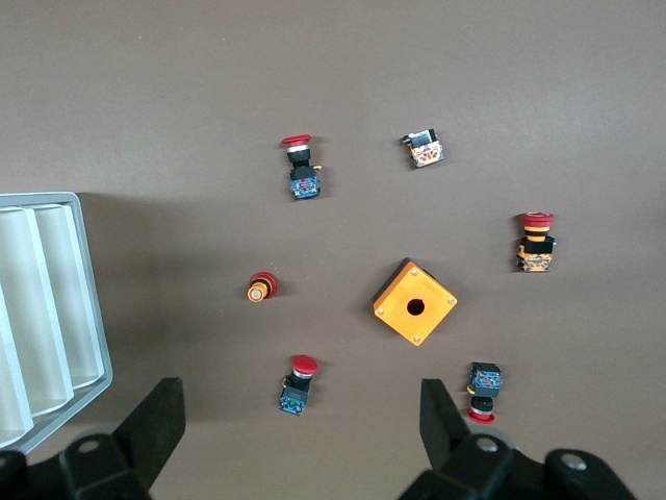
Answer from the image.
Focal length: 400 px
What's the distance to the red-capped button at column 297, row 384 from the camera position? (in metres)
0.566 metres.

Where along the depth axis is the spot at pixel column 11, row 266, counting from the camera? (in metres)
The camera is 0.457 metres from the spot at pixel column 11, row 266.

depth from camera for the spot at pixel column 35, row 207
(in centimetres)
Looks like 48.5 centimetres.

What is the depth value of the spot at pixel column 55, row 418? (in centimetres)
That's 48.4 centimetres.

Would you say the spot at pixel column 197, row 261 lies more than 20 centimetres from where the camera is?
yep

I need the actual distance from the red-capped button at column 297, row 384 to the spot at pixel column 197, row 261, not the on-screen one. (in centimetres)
The distance is about 22.2 centimetres.

